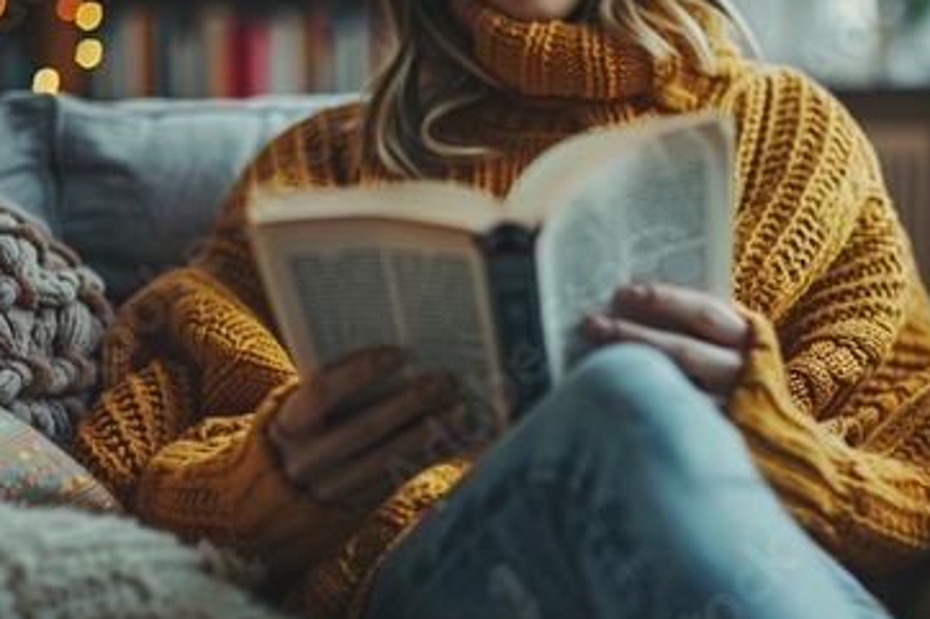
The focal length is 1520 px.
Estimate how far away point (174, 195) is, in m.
1.589
